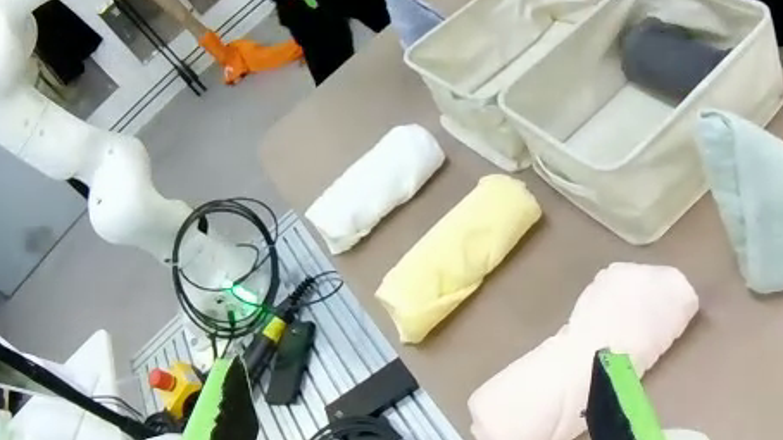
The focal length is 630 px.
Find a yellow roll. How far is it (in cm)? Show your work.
Location: (473, 238)
Edge pixels: (393, 319), (525, 187)
Apparent span = √((525 − 393)² + (319 − 187)²) = 187 px
Actual span ≈ 21.4 cm
Distance = focal length × actual span / apparent span = 630 × 21.4 / 187 = 72.1 cm
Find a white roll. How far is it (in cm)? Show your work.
Location: (388, 175)
Edge pixels: (321, 235), (431, 136)
Apparent span = √((431 − 321)² + (235 − 136)²) = 148 px
Actual span ≈ 20.9 cm
Distance = focal length × actual span / apparent span = 630 × 20.9 / 148 = 89.0 cm
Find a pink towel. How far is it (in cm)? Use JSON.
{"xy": [635, 309], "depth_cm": 54.5}
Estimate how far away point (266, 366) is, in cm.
103.3
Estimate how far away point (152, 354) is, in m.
1.23
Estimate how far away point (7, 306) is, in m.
3.79
